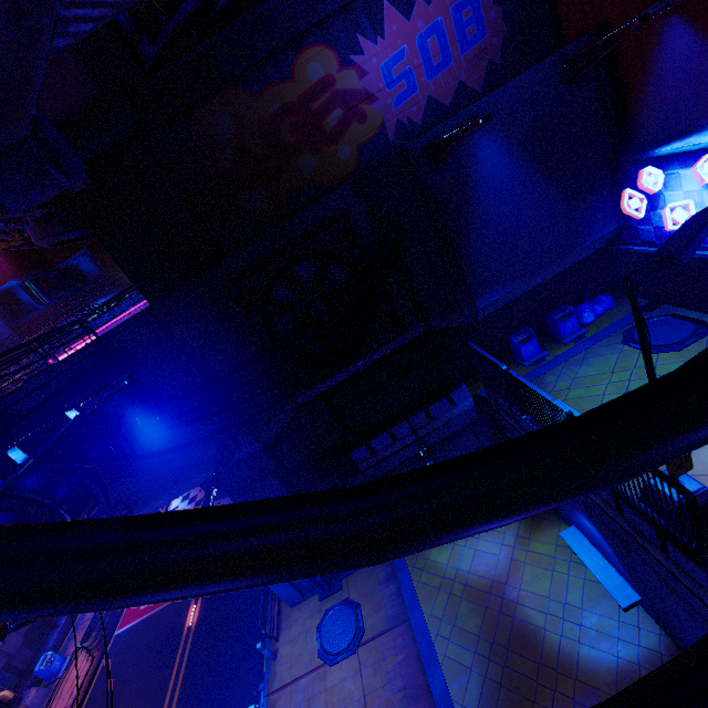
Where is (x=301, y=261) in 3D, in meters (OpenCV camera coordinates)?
(-1.67, -2.94, 11.28)

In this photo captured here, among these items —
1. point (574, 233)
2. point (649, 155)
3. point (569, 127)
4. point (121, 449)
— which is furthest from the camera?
point (574, 233)

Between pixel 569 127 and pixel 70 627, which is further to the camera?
pixel 70 627

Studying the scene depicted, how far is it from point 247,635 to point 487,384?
49.7ft

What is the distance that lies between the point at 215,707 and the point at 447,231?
19.6 metres

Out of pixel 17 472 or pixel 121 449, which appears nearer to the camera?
pixel 17 472

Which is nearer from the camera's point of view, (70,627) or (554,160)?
(554,160)

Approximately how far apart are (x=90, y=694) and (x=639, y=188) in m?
31.3

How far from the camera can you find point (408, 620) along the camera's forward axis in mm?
12688

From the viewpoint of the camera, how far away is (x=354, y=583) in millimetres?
14906

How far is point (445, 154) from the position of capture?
892 centimetres

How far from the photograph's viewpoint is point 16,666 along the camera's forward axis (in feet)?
63.2

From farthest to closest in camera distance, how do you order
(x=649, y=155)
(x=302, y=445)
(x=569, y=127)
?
1. (x=302, y=445)
2. (x=569, y=127)
3. (x=649, y=155)

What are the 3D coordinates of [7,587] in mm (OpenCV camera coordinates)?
(-712, 480, 727)

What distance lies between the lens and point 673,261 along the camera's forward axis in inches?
204

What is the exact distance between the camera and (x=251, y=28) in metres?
10.1

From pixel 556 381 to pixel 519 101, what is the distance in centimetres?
877

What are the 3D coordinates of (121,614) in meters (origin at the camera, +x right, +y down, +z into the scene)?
(-13.84, 15.49, 21.05)

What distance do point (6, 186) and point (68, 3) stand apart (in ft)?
1.70

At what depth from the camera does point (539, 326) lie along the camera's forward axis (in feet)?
49.8

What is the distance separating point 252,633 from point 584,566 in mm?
13778

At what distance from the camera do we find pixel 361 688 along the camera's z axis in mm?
11711

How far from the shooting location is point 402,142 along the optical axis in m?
11.9
